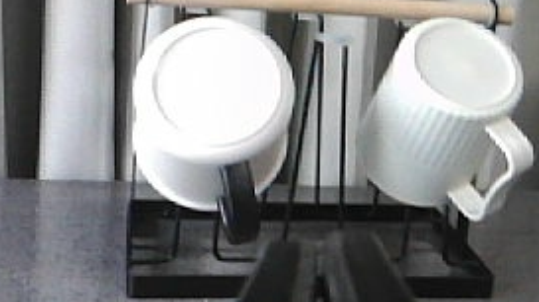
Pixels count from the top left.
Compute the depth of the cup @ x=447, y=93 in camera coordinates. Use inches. I'd estimate 21.2 in.
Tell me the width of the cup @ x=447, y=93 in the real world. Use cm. Around 9.9 cm, I'd say.
